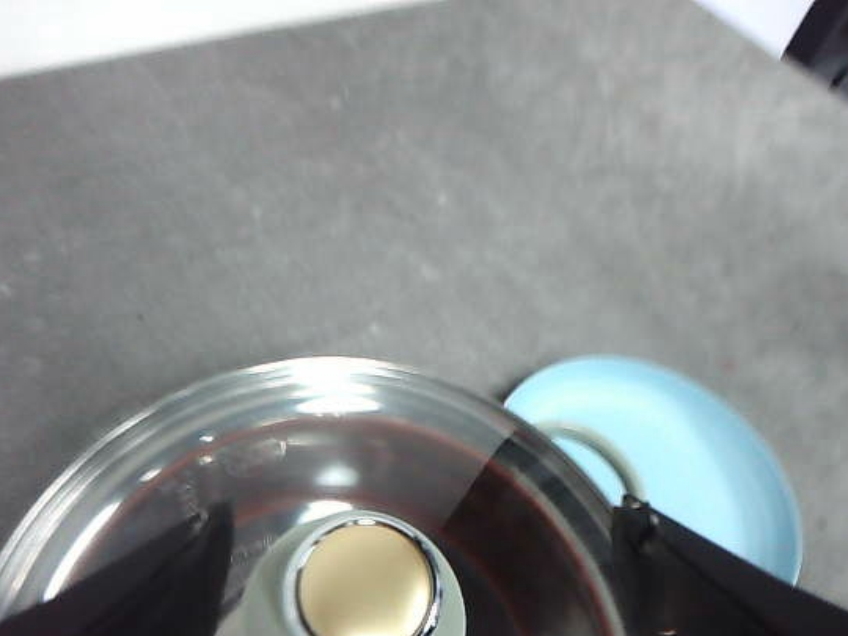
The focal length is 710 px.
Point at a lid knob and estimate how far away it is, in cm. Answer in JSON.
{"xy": [363, 605], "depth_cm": 20.0}
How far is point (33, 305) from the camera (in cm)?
46.7
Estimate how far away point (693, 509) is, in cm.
46.4
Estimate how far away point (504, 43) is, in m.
0.760
